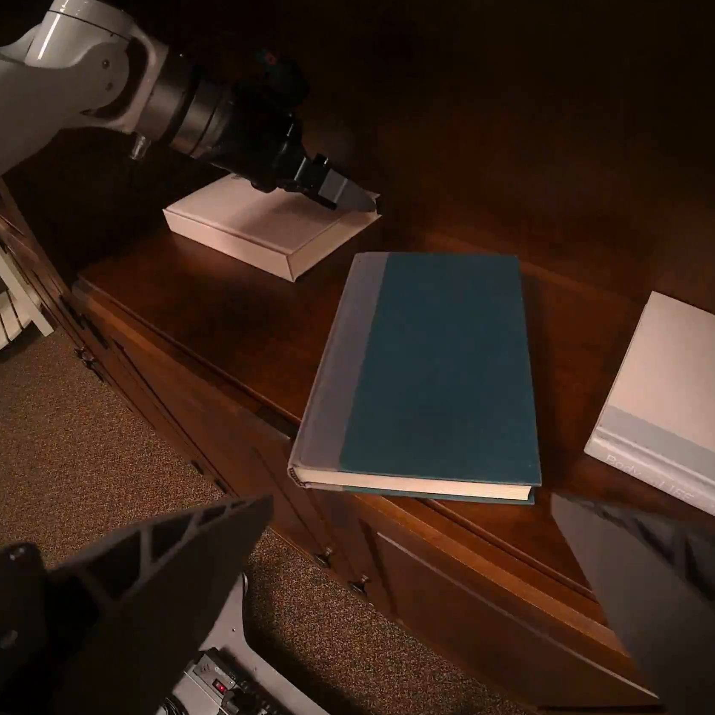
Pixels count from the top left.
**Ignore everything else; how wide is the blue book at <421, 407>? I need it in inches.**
6.2

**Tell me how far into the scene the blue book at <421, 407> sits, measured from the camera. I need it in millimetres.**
286

